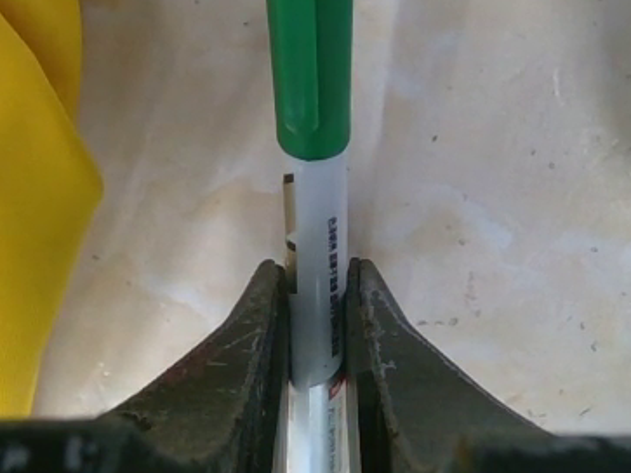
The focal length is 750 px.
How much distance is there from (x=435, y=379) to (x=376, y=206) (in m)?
0.06

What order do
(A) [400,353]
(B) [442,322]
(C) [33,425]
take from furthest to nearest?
1. (B) [442,322]
2. (A) [400,353]
3. (C) [33,425]

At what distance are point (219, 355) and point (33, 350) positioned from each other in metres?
0.05

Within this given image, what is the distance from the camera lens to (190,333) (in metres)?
0.17

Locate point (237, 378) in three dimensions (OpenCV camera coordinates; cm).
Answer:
(-0.9, 1.6, 8.9)

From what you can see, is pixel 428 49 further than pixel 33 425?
Yes

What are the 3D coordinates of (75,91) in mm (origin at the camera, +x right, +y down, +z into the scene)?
(-42, -26, 132)

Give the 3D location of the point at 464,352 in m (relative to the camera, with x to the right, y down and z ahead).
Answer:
(0.032, 0.024, 0.160)

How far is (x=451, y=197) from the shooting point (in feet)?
0.48

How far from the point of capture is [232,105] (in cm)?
14.4

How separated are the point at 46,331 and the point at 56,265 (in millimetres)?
18

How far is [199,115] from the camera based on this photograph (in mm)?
145

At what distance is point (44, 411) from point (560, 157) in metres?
0.13

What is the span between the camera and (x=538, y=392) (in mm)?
162

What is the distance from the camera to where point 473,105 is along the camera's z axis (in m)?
0.14

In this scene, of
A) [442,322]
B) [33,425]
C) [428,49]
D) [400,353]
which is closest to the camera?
[33,425]

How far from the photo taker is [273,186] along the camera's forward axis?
0.491 ft

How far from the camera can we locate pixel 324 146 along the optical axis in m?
0.11

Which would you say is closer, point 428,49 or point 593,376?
point 428,49

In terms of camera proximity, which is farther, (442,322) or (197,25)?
(442,322)

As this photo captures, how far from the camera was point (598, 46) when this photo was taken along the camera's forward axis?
13.0 centimetres

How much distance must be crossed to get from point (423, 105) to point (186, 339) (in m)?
0.07

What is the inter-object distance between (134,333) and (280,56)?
0.09m
